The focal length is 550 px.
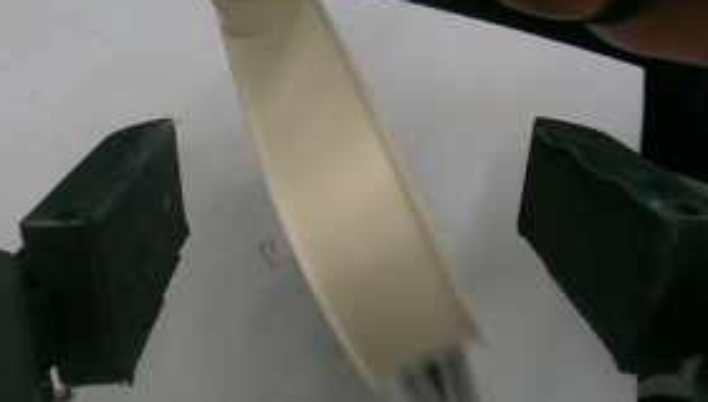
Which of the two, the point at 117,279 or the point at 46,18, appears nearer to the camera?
the point at 117,279

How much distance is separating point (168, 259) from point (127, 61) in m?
0.263

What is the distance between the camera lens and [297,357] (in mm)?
205

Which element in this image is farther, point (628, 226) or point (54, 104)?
point (54, 104)

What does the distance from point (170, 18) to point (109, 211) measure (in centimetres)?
32.4

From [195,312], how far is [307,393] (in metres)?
0.054

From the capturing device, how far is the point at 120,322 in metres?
0.081

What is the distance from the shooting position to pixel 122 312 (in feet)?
0.270

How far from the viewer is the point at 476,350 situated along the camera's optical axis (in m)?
0.217

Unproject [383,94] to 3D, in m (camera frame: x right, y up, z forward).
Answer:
(0.017, 0.064, 0.330)

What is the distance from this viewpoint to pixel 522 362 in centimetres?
21.6

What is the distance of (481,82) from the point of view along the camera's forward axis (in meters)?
0.353

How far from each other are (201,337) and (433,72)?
0.749 feet

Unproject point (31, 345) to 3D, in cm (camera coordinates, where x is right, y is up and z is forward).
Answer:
(-3.8, -1.7, 6.3)

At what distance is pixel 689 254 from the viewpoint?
0.263 ft

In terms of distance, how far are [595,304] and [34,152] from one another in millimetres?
260

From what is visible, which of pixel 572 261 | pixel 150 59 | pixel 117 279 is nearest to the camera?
pixel 117 279

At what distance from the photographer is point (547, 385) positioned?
21.1 cm

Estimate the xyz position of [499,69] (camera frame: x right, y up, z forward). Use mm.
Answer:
(95, 87, 367)

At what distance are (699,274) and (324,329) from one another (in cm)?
15.1

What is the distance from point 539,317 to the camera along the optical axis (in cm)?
23.2

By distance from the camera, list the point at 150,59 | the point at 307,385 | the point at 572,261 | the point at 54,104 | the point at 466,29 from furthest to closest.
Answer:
the point at 466,29 → the point at 150,59 → the point at 54,104 → the point at 307,385 → the point at 572,261

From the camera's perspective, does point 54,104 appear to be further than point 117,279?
Yes
